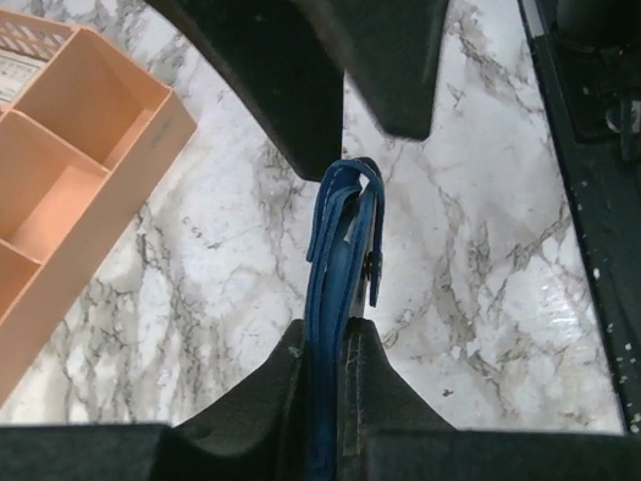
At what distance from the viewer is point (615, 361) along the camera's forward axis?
0.937ft

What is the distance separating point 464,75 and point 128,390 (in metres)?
0.335

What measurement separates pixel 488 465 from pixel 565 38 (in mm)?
423

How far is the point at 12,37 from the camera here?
0.477 m

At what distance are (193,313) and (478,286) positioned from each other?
0.632 feet

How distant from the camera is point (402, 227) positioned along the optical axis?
1.182 ft

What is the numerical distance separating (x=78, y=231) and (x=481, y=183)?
0.933 ft

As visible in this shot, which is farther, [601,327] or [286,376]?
[601,327]

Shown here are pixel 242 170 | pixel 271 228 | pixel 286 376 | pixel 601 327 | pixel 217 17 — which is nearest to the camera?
pixel 286 376

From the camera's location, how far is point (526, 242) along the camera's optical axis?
33.3cm

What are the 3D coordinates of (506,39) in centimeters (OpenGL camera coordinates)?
(14.9, 16.0, -41.9)

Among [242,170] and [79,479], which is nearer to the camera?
[79,479]

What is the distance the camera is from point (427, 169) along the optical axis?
14.90 inches

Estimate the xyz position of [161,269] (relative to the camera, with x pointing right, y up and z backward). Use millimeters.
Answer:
(-115, -21, -395)

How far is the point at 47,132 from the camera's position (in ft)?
1.258

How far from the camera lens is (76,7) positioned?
58.6 centimetres

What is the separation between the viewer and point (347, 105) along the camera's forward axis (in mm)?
426

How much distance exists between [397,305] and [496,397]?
8.2cm

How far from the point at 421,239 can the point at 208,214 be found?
0.536 feet

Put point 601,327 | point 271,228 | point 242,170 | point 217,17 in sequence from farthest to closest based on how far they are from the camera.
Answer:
point 242,170 > point 271,228 > point 601,327 > point 217,17

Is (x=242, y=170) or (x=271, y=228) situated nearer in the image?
(x=271, y=228)

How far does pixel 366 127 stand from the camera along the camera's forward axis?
1.346 ft

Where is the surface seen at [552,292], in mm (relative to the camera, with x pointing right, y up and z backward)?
(142, -32, -313)
